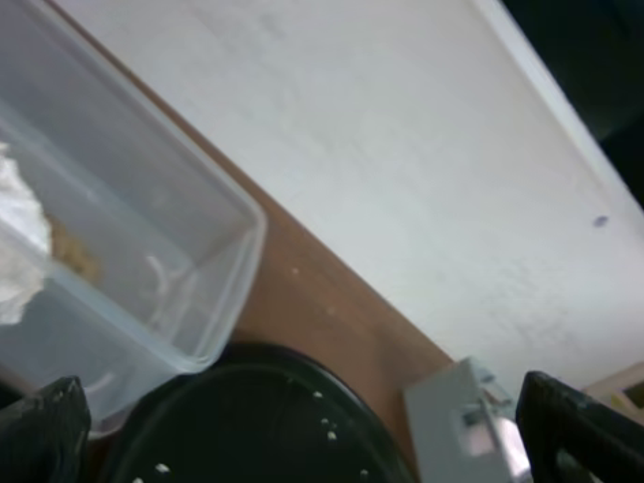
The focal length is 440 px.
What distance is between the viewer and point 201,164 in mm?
351

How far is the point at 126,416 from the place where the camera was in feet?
0.88

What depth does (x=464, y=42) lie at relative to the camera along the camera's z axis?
548mm

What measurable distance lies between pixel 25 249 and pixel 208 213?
0.19 m

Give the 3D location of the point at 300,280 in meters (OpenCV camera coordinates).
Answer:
(-0.028, 0.051, 0.578)

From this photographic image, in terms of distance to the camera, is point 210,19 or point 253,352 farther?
point 210,19

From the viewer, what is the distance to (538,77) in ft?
1.88

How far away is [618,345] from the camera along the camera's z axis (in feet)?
2.72

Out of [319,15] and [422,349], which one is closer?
[319,15]

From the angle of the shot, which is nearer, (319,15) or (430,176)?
(319,15)

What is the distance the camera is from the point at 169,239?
0.40 metres

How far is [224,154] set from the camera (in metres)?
0.63

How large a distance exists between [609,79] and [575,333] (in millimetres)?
449

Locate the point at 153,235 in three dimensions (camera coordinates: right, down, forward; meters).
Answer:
(-0.152, -0.006, 0.394)

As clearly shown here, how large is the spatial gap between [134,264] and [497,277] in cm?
58.8

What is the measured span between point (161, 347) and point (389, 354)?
0.48 m

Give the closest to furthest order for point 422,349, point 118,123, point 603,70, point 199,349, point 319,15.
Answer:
point 199,349, point 118,123, point 319,15, point 603,70, point 422,349

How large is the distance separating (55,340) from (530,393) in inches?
8.77

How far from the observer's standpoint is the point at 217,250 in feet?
1.26

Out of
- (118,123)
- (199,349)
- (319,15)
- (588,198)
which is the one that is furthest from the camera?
(588,198)

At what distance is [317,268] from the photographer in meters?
0.64

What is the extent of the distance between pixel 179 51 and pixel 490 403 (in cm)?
58.0

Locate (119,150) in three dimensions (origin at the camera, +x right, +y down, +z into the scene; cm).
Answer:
(-16.6, -7.4, 35.6)
